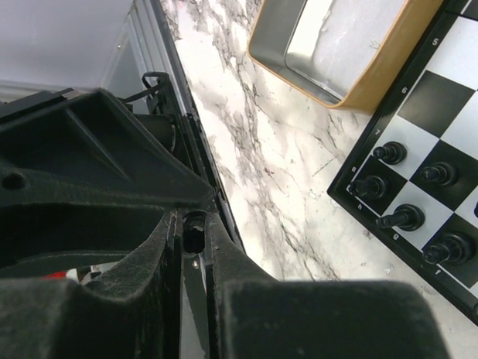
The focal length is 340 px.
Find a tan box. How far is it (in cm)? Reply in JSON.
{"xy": [336, 35], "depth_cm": 27.2}
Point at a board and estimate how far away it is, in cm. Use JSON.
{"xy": [455, 111], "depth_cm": 19.5}
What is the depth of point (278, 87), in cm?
33.1
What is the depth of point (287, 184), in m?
0.326
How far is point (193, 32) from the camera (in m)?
0.454
